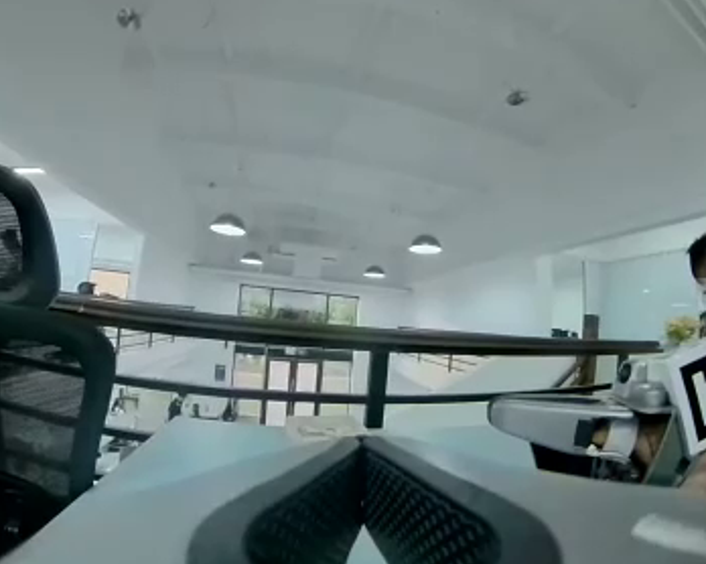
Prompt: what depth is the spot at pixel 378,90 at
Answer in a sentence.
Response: It's about 318 cm away.

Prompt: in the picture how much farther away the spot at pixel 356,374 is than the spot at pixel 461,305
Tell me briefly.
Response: Looks like 253 cm.

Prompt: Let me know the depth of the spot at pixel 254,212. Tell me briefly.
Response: About 598 cm.

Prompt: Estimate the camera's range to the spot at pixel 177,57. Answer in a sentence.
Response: The depth is 263 cm.

